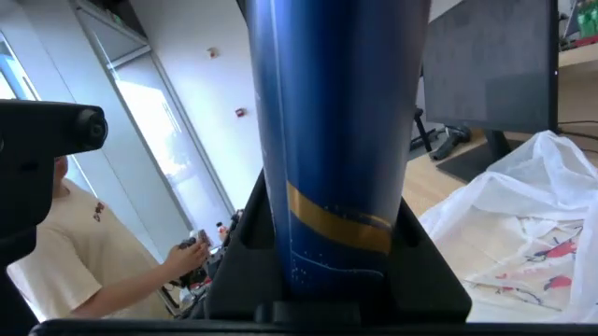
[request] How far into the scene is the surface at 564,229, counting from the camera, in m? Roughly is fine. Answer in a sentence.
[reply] Relative to the camera, the surface at 564,229 sits at a depth of 0.42 m.
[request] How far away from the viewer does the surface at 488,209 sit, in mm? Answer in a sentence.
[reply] In this image, the depth of the surface at 488,209 is roughly 514 mm.
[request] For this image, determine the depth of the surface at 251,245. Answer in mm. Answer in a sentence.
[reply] Relative to the camera, the surface at 251,245 sits at a depth of 81 mm.
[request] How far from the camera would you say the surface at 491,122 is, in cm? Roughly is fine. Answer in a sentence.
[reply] Seen from the camera, the surface at 491,122 lies at a depth of 64 cm.
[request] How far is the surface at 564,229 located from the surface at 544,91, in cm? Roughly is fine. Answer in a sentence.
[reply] The direct distance between the surface at 564,229 and the surface at 544,91 works out to 21 cm.
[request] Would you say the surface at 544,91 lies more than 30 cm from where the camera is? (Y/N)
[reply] Y
